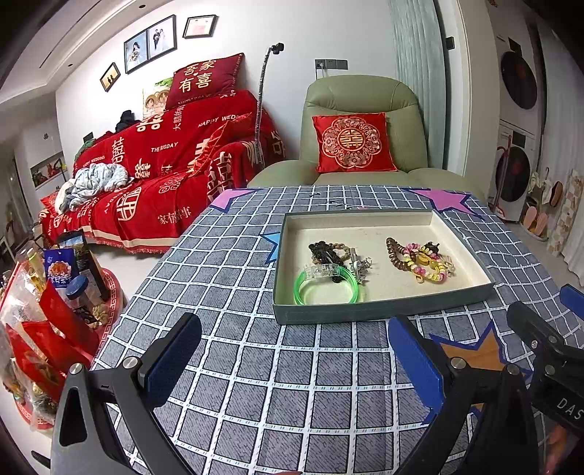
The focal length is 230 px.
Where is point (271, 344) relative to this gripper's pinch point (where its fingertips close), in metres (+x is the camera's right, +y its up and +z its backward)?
(-0.024, -0.066, -0.096)

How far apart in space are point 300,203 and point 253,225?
13.0 centimetres

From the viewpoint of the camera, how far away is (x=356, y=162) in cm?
103.7

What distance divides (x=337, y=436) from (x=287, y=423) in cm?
4.5

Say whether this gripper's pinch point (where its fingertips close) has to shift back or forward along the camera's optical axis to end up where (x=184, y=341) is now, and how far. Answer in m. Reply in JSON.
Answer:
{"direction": "back", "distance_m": 0.045}

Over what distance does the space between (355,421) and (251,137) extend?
1.310 m

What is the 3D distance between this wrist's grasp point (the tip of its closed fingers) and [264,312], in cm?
14.5

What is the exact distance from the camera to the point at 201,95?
1.331 metres

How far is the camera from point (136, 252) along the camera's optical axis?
4.281 ft

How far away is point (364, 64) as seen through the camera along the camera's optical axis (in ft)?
4.238

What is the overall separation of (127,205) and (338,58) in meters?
1.903

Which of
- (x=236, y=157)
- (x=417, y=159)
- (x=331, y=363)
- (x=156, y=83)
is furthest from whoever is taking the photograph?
(x=156, y=83)

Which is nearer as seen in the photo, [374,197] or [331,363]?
[331,363]

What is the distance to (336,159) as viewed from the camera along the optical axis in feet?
3.474

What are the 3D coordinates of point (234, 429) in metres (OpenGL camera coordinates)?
(-0.054, -0.161, -0.149)

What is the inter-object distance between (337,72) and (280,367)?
76.88 inches

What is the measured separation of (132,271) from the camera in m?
1.261

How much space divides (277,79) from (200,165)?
1.022m

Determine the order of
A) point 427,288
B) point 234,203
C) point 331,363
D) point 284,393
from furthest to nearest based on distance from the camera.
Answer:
point 234,203 → point 427,288 → point 331,363 → point 284,393

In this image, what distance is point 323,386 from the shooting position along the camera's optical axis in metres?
0.183

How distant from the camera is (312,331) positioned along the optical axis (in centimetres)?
23.6

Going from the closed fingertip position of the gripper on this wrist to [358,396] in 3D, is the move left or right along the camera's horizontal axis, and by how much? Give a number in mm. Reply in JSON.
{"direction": "right", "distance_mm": 59}

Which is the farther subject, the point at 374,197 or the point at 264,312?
the point at 374,197

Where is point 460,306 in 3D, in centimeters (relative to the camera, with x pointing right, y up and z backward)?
(21.7, -7.4, -23.1)

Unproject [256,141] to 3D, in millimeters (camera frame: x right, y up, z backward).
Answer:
(-187, 533, -1002)

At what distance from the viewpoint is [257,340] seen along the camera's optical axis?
0.760 ft

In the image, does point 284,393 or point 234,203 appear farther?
point 234,203
